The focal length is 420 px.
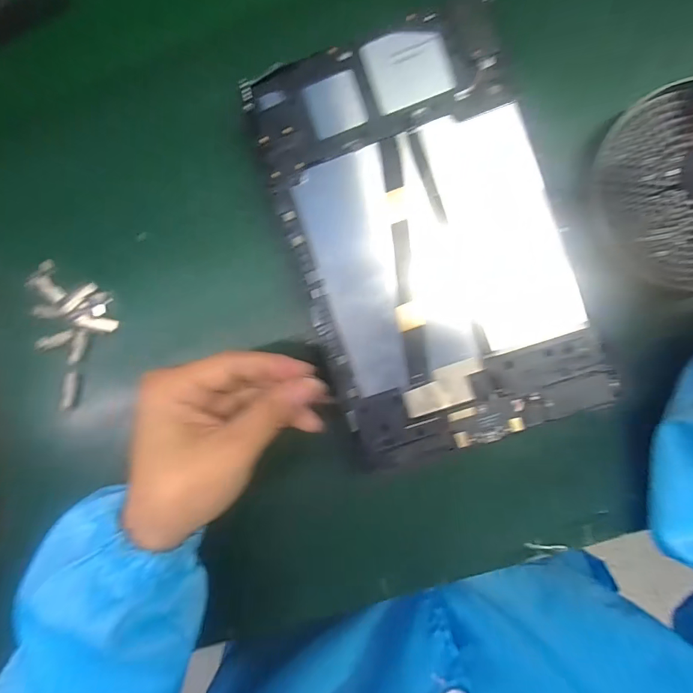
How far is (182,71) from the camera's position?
0.276 metres

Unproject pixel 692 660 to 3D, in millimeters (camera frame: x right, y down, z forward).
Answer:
(181, 164, 221)

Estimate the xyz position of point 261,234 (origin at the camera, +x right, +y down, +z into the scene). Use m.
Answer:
(-0.053, -0.070, 0.260)

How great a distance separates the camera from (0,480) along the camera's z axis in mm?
310

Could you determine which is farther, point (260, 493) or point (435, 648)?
point (260, 493)

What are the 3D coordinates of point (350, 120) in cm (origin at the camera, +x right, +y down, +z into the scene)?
(0.2, -13.0, 23.7)

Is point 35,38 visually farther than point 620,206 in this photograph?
Yes

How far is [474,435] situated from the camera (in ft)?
0.784

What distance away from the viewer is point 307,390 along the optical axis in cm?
22.1

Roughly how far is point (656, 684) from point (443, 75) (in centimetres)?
33.4

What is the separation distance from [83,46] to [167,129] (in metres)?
0.083

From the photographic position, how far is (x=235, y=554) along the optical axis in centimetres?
31.6

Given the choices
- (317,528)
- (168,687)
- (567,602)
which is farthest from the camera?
(317,528)

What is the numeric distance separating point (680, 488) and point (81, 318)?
37.9 centimetres

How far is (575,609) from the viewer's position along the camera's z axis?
26.4 cm

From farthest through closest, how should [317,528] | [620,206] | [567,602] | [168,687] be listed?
[317,528] > [567,602] > [620,206] > [168,687]

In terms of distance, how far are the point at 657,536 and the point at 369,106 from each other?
295 millimetres

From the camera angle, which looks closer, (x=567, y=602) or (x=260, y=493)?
(x=567, y=602)

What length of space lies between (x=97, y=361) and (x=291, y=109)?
0.211 m

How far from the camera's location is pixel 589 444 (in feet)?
0.858

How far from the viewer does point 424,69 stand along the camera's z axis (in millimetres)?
231

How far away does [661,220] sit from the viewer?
0.241 meters

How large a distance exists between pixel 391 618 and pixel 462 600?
4.9 cm
